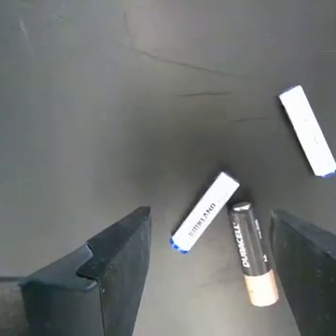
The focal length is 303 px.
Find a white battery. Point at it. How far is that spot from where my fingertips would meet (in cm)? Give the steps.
Where the fingertips would meet: pixel (211, 223), depth ≈ 11.0 cm
White battery: pixel (205, 212), depth ≈ 14.6 cm
Forward = object depth - fingertip depth = 14.6 - 11.0 = 3.6 cm
Right of the fingertips ≈ 0.0 cm
Down from the fingertips ≈ 0.1 cm
Distance = √(forward² + right² + down²) = √(3.6² + 0.0² + 0.1²) = 3.6 cm
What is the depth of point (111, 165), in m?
0.151
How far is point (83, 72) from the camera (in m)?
0.145
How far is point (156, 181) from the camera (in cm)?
15.1
